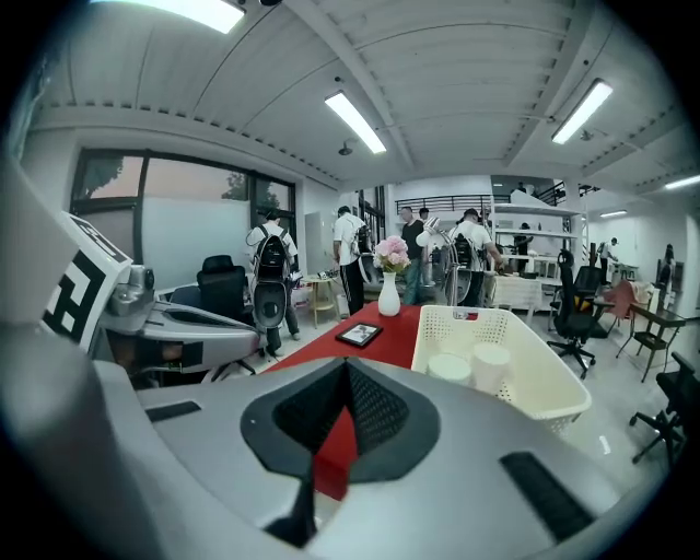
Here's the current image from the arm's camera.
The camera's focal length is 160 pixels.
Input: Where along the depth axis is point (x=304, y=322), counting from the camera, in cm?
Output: About 244.1cm.
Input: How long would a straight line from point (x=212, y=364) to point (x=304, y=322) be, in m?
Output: Around 2.493m.
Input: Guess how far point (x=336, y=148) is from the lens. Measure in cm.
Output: About 241.9cm from the camera.
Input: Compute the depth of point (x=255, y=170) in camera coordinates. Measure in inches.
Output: It's 93.7in away.
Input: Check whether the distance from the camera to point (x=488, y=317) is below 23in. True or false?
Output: True
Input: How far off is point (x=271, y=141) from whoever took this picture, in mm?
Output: Close to 2022mm.
